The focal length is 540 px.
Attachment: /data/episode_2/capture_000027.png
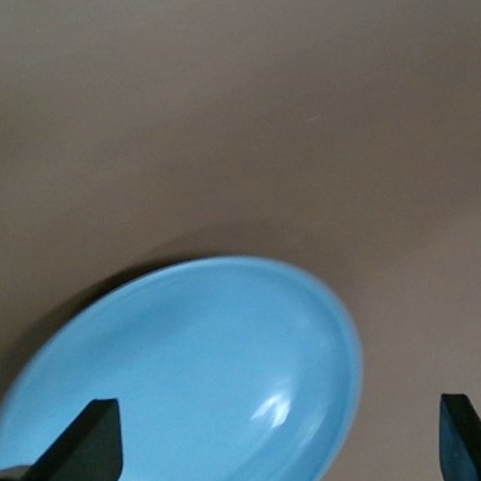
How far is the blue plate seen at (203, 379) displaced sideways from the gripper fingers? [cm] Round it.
Left by 6 cm
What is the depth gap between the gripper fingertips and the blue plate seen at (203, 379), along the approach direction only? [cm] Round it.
14 cm
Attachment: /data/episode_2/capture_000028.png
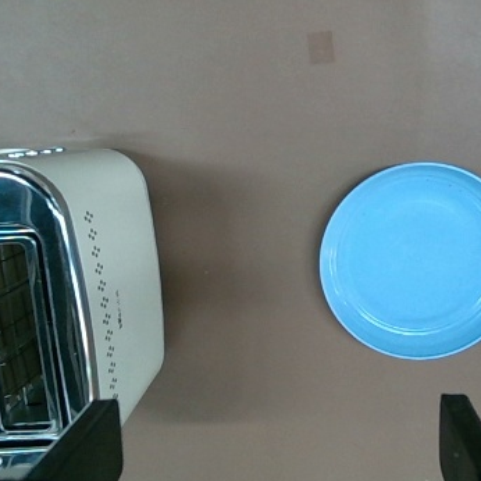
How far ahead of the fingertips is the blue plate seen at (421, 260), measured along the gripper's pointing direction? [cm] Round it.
37 cm
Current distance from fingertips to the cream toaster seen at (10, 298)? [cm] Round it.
30 cm
